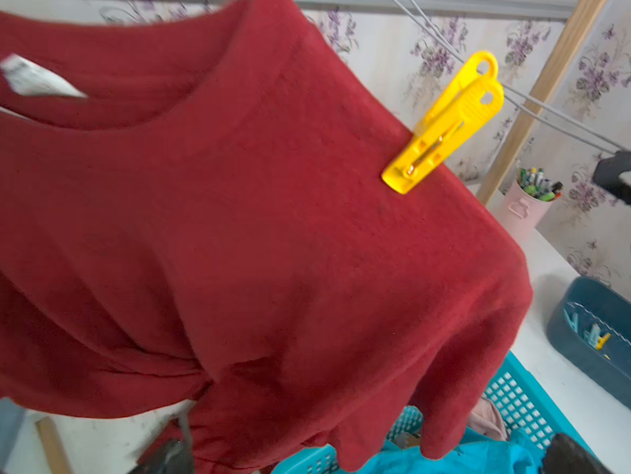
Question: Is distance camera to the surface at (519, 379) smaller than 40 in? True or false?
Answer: true

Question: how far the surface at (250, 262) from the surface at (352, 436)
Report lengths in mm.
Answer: Somewhere around 162 mm.

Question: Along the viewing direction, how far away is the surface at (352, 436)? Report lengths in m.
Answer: 0.279 m from the camera.

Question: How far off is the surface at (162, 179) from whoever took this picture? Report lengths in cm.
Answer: Estimated at 18.4 cm.

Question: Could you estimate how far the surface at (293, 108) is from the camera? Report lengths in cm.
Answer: Roughly 14.2 cm from the viewpoint.

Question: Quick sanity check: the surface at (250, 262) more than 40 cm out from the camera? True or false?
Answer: false

